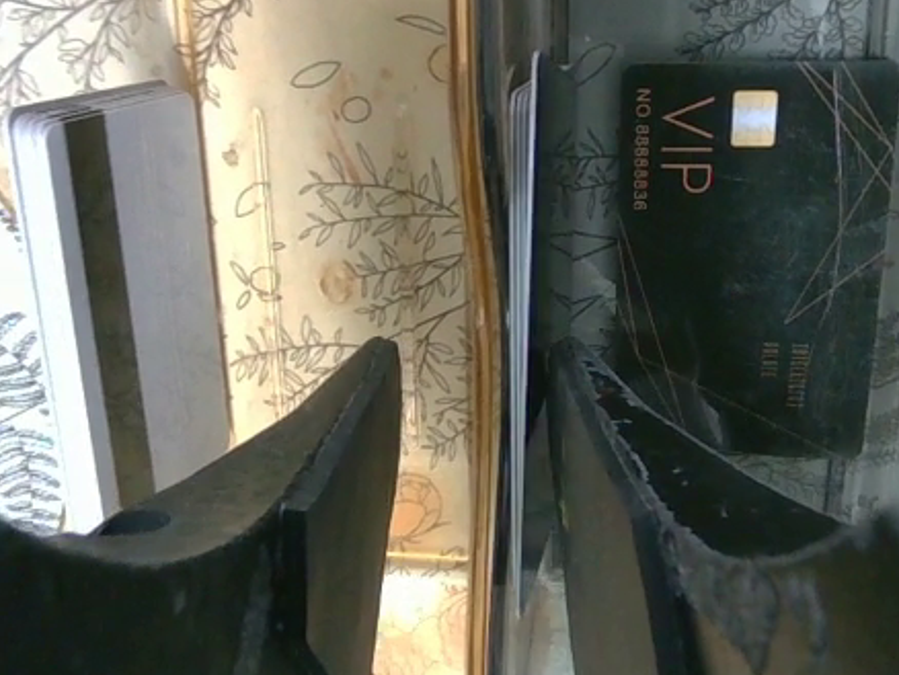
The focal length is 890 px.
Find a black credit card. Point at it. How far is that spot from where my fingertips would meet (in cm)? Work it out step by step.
Where the fingertips would meet: pixel (471, 357), depth ~ 14.9 cm
Black credit card: pixel (754, 140), depth ~ 17.9 cm
Ahead = object depth - fingertip depth = 17.9 - 14.9 = 3.0 cm
Right of the fingertips ~ 5.7 cm
Down from the fingertips ~ -4.0 cm
Distance = sqrt(ahead**2 + right**2 + down**2) = sqrt(3.0**2 + 5.7**2 + (-4.0)**2) = 7.6 cm
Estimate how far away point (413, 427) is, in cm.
20.9
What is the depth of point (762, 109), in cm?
17.7
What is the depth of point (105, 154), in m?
0.156
